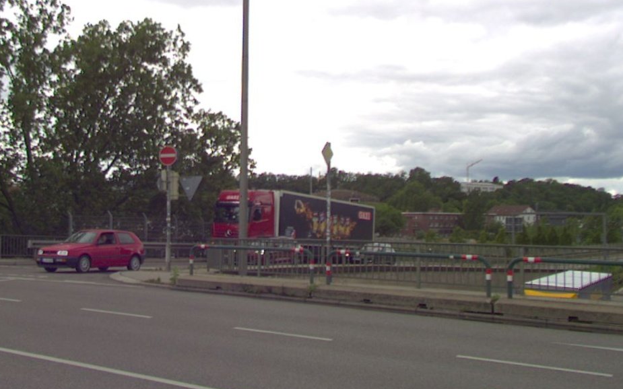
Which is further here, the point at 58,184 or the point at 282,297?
the point at 58,184

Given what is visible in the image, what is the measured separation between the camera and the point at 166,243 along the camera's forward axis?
34.6 meters

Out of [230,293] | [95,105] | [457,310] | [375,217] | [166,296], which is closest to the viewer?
[457,310]

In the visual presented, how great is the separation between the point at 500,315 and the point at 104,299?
692cm

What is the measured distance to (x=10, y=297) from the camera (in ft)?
39.1

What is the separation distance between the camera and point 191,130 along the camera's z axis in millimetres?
38895

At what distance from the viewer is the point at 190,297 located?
519 inches

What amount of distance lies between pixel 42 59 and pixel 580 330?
30.4m

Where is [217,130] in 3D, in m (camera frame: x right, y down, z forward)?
(-5.88, -3.86, 41.66)

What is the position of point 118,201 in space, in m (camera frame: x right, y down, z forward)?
(-10.85, 0.38, 36.75)

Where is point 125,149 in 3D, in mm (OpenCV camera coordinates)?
(-10303, -2438, 36266)

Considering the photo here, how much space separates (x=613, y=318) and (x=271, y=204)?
25.9m

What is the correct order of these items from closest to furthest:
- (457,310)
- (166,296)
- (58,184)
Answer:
(457,310)
(166,296)
(58,184)

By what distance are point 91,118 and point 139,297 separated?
22.4m

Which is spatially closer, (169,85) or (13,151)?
(13,151)

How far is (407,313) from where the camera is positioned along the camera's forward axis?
12.5m

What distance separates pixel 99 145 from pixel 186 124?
5.61 meters

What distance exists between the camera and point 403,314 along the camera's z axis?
1195 cm

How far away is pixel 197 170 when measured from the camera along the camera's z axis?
4236cm

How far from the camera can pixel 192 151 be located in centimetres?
4293

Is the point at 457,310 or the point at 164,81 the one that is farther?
the point at 164,81

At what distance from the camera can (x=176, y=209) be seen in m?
41.0

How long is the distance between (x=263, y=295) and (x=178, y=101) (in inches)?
1056
